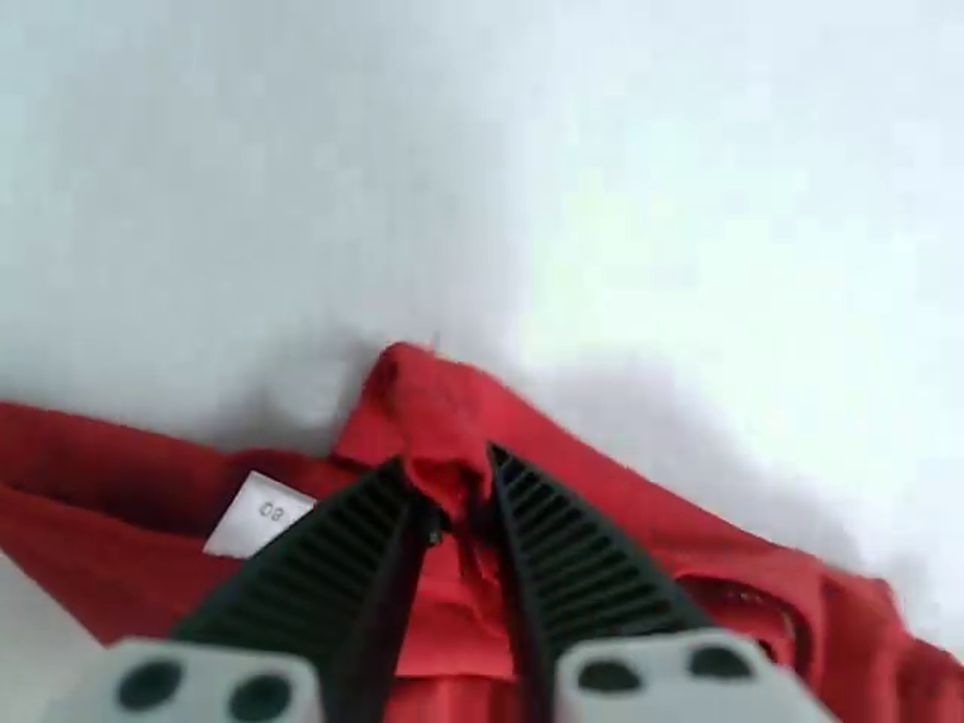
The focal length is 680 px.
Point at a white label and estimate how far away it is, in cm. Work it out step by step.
Location: (261, 512)
Edge pixels: (238, 557), (284, 485)
Span in pixels = sqrt((284 - 238)^2 + (557 - 485)^2) = 85 px
True span ≈ 1.7 cm
Depth = focal length * true span / span in pixels = 680 * 1.7 / 85 = 13.6 cm
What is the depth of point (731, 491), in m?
0.164
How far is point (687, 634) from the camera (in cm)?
8.1
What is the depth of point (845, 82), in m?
0.155
